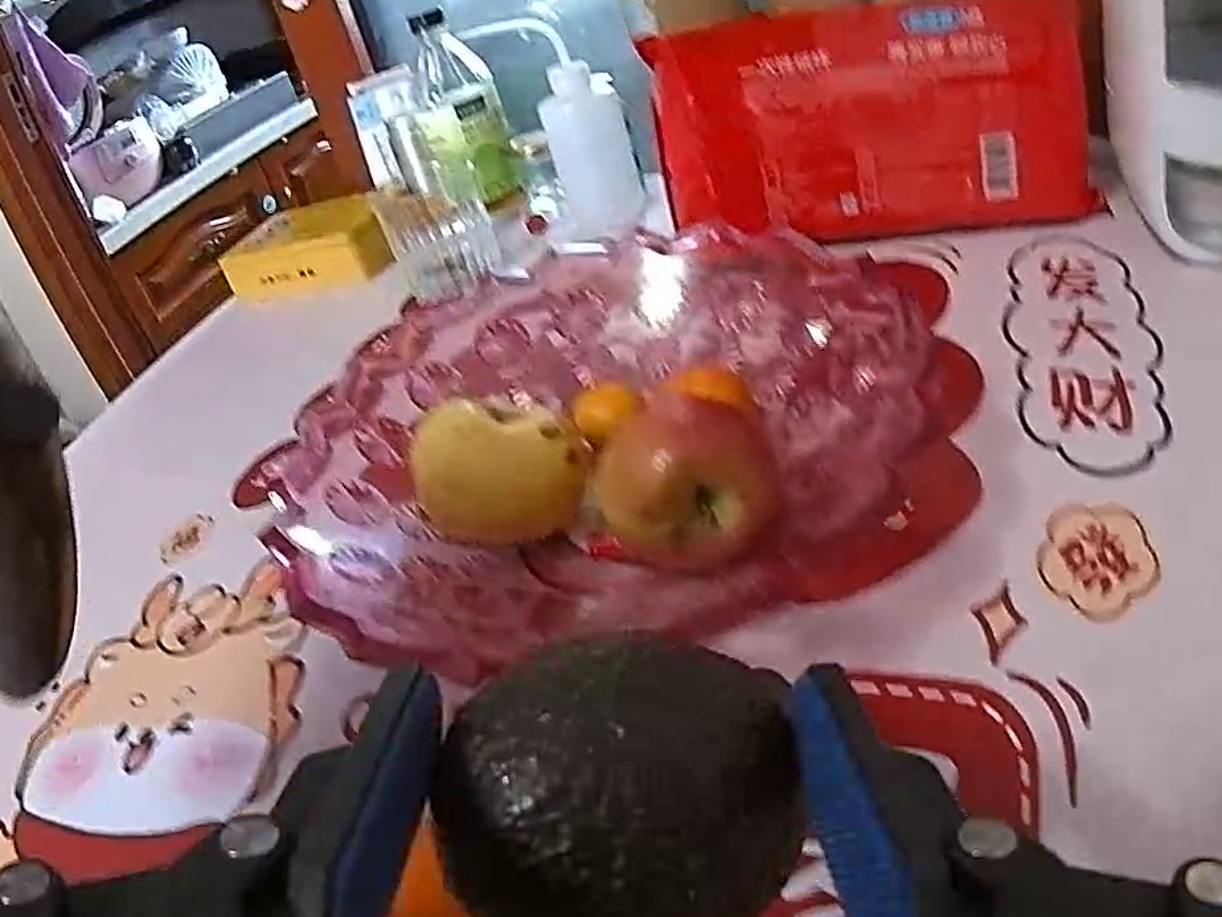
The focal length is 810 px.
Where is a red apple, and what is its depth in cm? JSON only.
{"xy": [689, 484], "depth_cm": 28.2}
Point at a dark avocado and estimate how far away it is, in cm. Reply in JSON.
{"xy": [615, 802], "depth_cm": 9.6}
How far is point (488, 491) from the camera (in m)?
0.31
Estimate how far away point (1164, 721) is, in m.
0.21
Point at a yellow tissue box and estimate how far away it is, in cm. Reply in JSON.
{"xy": [315, 246], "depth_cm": 66.1}
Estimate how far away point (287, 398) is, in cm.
53.5
